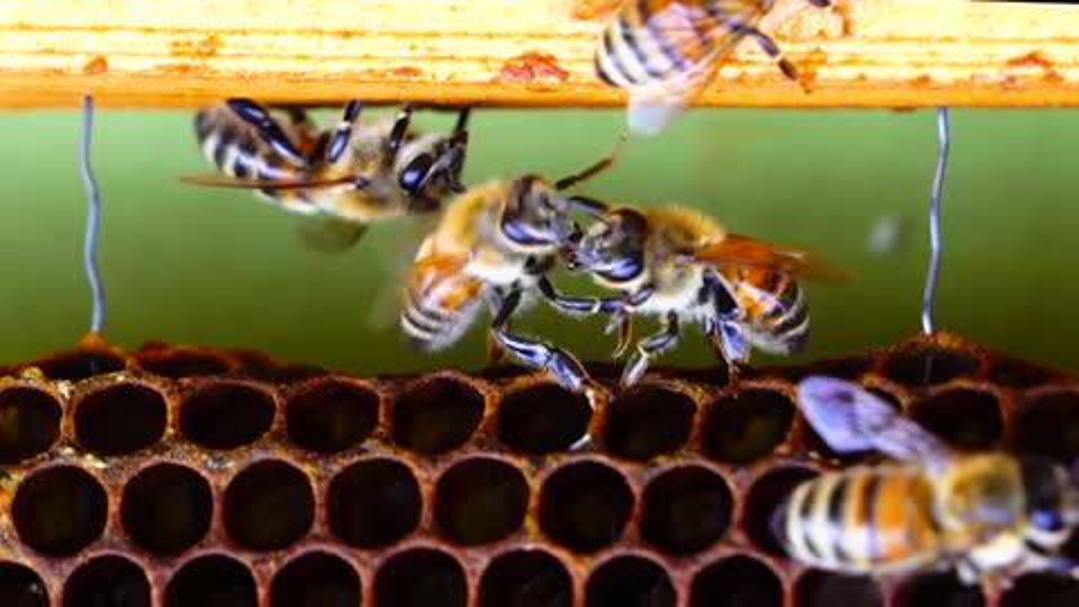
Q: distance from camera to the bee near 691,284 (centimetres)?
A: It's 14.0cm away.
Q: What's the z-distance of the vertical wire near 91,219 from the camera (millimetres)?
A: I'd say 153mm.
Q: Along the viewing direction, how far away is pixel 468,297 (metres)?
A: 0.143m, roughly.
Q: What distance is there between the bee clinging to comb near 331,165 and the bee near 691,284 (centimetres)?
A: It comes to 2.1cm.
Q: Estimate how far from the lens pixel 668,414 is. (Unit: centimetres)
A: I'd say 14.3cm.
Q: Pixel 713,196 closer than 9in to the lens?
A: Yes
